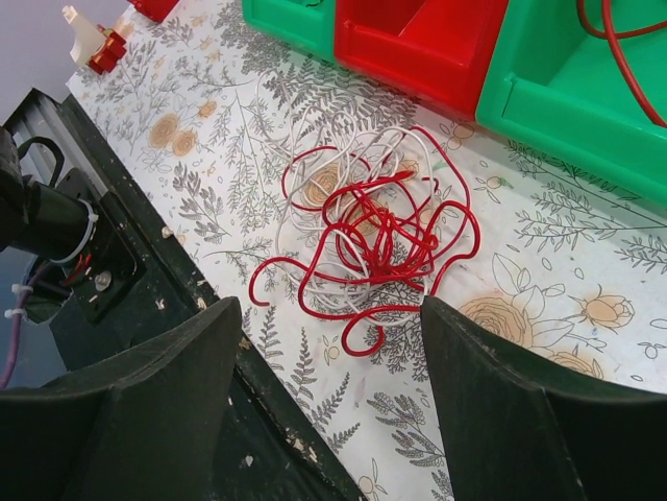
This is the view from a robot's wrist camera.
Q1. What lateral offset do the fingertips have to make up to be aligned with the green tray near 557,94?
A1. right: 107 mm

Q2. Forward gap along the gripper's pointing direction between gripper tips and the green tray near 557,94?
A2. approximately 102 mm

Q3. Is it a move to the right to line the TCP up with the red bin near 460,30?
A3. yes

